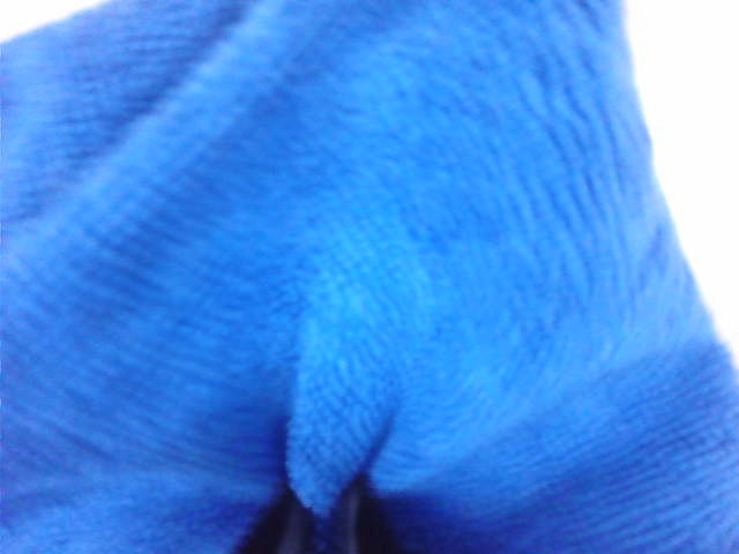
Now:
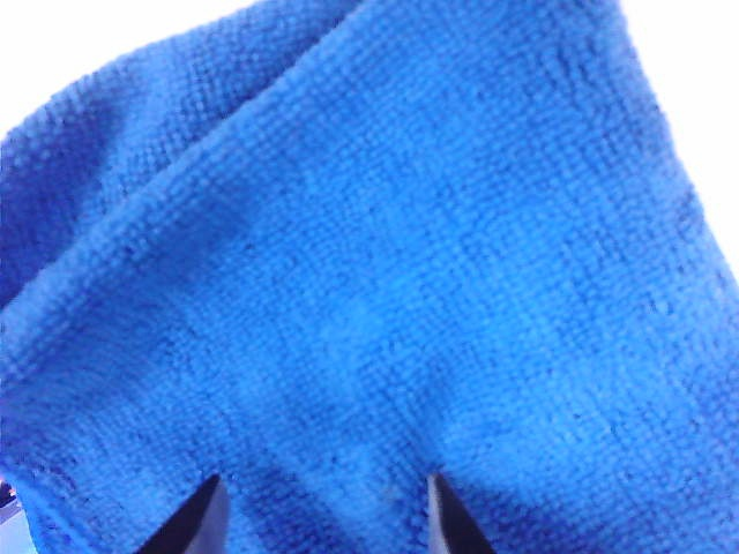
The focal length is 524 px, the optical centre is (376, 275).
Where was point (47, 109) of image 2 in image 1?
out of view
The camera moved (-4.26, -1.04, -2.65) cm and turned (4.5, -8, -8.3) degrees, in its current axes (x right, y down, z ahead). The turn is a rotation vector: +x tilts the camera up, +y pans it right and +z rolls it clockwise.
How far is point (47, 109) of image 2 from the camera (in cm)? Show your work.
Match in image 1: out of view, so can't triangulate
Estimated depth ≈ 10.6 cm
